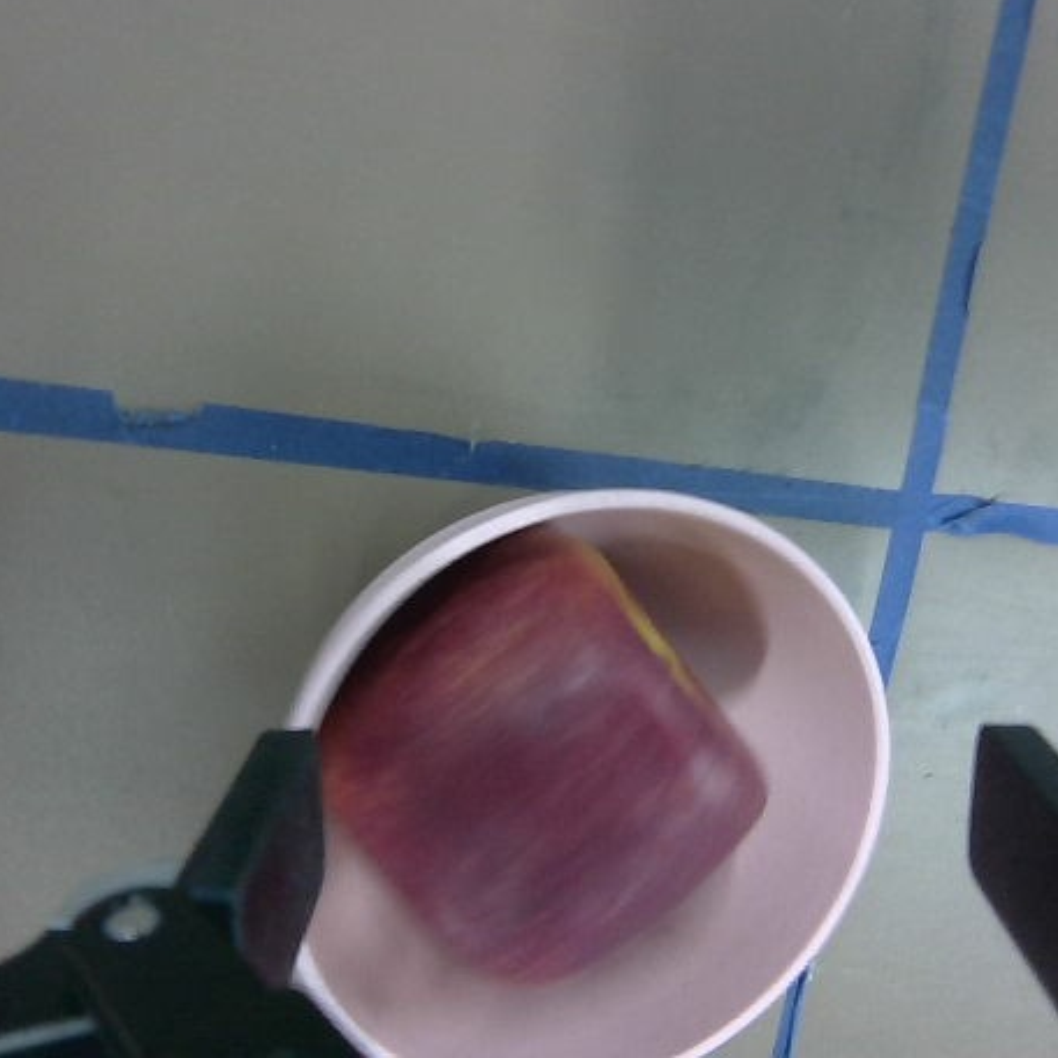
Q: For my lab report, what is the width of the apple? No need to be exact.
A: Approx. 0.07 m
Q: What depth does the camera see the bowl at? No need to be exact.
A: Approx. 0.23 m
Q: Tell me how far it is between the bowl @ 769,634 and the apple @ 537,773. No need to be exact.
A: Approx. 0.06 m
